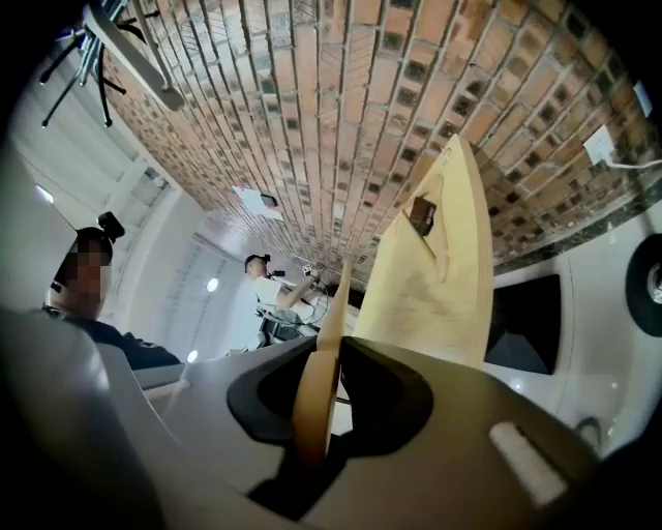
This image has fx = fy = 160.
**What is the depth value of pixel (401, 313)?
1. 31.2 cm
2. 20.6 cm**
1.

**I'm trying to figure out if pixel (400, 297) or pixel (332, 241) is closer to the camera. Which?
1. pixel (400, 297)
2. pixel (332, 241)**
1.

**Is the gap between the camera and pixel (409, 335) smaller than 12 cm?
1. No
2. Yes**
1.

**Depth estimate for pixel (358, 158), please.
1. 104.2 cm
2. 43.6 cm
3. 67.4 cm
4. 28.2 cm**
2.

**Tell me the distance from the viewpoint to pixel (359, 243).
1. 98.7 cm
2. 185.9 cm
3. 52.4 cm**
1.

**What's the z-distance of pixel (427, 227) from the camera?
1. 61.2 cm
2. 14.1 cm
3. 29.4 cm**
3.

